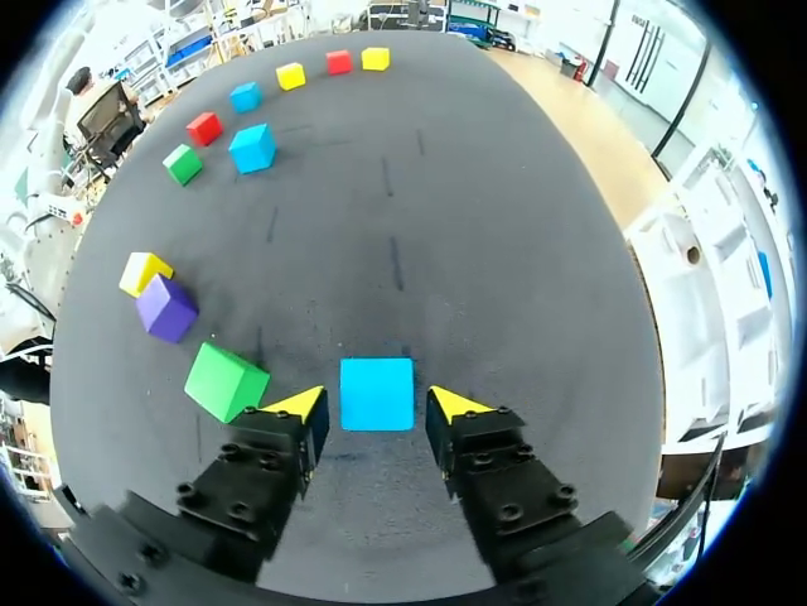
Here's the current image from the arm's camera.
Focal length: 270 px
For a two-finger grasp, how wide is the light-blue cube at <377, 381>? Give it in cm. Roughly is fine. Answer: around 3 centimetres
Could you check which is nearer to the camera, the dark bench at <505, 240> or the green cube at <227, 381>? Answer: the green cube
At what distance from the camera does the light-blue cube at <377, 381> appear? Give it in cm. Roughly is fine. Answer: around 10 centimetres
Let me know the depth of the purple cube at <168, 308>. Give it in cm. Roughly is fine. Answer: around 12 centimetres
